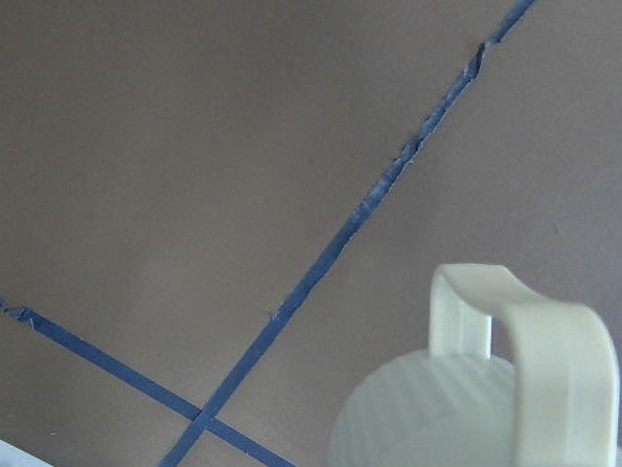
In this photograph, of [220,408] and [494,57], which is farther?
[220,408]

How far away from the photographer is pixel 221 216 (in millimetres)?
357

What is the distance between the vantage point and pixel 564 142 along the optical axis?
0.370 meters

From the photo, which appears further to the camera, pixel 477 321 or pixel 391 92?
pixel 391 92

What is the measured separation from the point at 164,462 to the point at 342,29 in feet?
0.960

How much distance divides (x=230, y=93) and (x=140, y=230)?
9.6 cm

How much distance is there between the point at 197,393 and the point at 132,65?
0.669ft

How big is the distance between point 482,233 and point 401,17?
0.139m

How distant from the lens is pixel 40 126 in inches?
13.12

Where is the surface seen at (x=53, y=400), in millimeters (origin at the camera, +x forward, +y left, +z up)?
(372, 161, -104)

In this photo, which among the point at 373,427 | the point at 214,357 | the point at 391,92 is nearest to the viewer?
the point at 373,427

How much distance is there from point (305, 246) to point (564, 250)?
0.543ft

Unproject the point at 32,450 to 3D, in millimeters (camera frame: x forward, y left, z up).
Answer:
(379, 177, -138)

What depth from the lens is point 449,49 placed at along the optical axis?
0.349 meters

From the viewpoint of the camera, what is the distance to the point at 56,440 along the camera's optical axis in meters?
0.379

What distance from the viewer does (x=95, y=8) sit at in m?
0.322

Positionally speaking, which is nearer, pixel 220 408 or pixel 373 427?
pixel 373 427

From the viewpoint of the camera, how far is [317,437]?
400 mm

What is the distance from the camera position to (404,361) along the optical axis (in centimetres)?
20.1

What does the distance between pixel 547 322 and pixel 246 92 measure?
0.244 metres

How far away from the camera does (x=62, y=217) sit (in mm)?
347

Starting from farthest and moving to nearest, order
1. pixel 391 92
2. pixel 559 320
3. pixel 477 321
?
pixel 391 92 → pixel 477 321 → pixel 559 320

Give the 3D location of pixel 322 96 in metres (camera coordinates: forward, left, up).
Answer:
(0.347, -0.007, 0.079)
